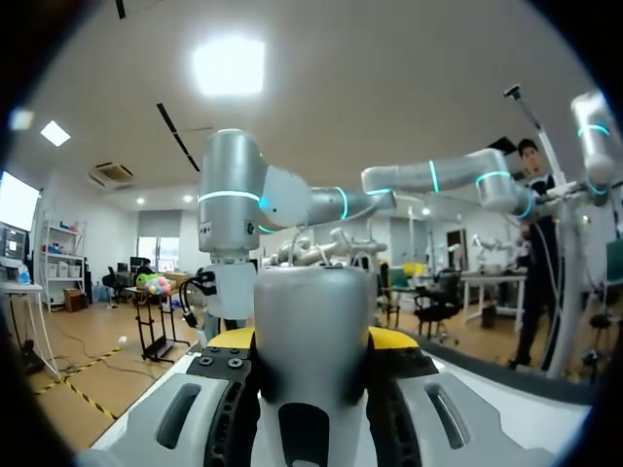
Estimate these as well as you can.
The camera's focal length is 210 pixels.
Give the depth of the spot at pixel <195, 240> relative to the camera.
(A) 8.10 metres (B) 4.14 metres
B
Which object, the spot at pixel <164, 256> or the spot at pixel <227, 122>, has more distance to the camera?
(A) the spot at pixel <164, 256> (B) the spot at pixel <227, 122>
A
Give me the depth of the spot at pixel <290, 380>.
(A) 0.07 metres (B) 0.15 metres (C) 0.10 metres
A
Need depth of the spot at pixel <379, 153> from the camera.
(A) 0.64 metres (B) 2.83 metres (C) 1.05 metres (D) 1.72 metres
B
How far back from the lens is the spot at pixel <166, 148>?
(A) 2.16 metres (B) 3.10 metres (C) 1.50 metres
A
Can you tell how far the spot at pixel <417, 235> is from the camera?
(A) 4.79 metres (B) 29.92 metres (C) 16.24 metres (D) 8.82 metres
A
